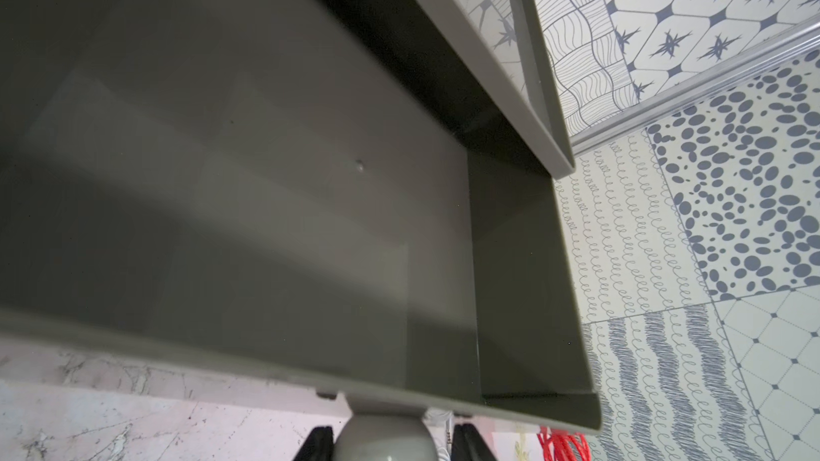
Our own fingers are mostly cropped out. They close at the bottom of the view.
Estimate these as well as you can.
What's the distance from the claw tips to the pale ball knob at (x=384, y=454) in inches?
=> 0.6 inches
